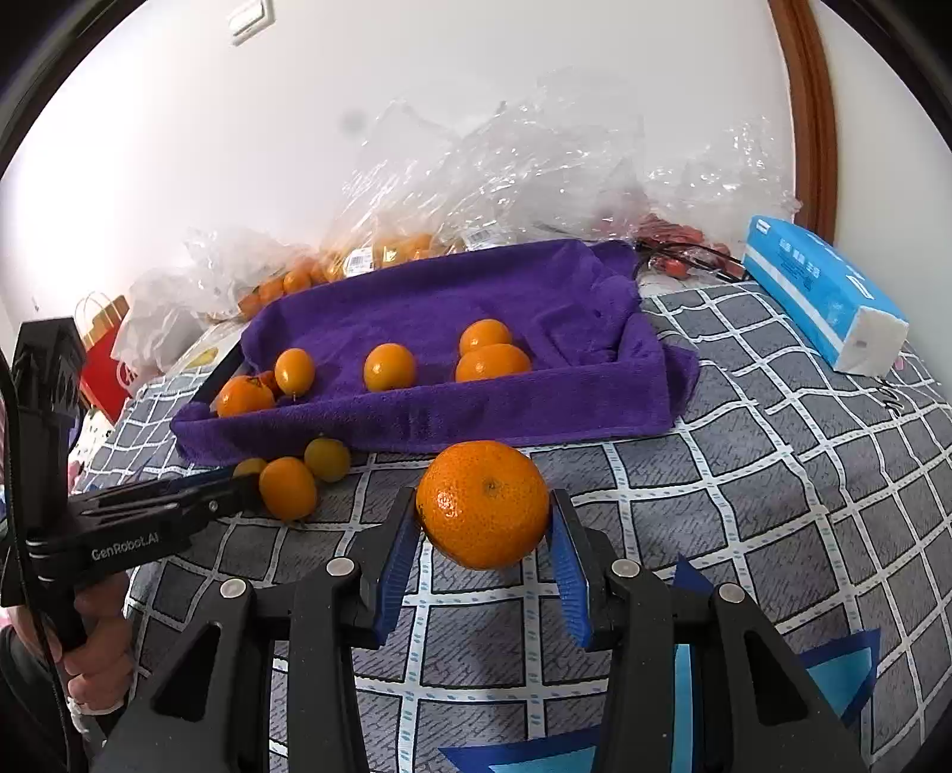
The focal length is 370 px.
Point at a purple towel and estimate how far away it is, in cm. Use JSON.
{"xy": [603, 377], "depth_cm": 16.1}
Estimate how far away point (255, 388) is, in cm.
21.0
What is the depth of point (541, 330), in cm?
24.3
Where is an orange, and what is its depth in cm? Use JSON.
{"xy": [481, 495], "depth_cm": 10.1}
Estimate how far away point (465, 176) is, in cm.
36.4
